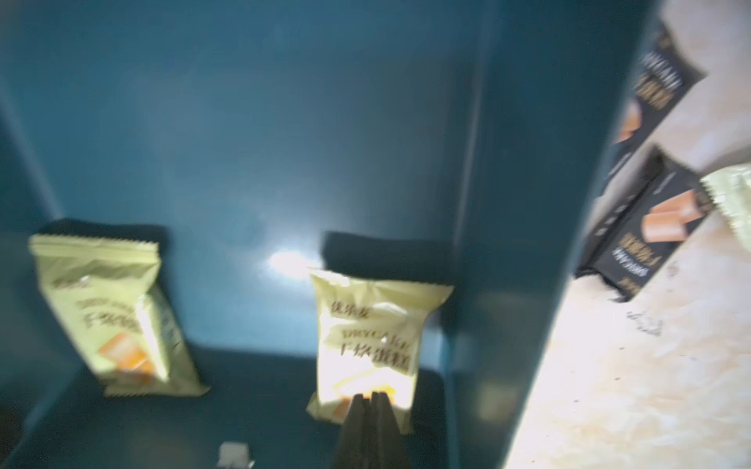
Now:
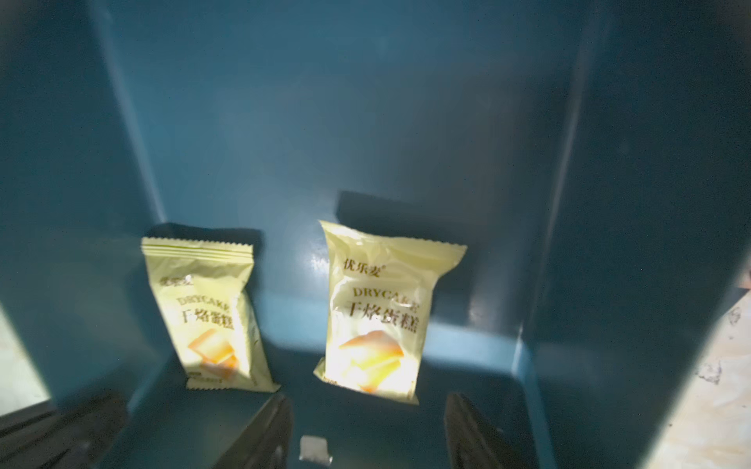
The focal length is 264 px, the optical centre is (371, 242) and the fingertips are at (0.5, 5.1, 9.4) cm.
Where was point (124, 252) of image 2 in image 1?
[10, 251]
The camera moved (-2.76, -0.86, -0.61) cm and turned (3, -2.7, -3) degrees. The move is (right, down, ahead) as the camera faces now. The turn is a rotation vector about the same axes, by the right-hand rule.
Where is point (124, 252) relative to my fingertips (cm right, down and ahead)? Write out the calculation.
Same point in image 1: (10, 251)
Lens distortion: small
Without the rotation = (10, 251) rotated by (-3, 2.7, 3) degrees = (43, 246)
Parallax in x = 43 - 124 = -81 px
Pixels from centre = 43 - 371 = -328 px
Depth = (focal length * move right - pixels from centre * move ahead) / parallax = (264 * (-2.76) - (-328) * (-0.61)) / (-81) = (-728.64 - 200.08) / (-81) = -928.72 / (-81) = 11.5 cm
Right of the camera = (x - centre x) * depth / focal length = (124 - 371) * 11.5 / 264 = -10.8 cm
Down from the camera = (y - centre y) * depth / focal length = (252 - 242) * 11.5 / 264 = 0.4 cm
Offset = (right, down, depth) - fingertips = (-10.8, 0.4, 11.5) - (0.5, 5.1, 9.4) = (-11.3, -4.7, 2.1) cm
If I closed now, would that point be between the fingertips? no
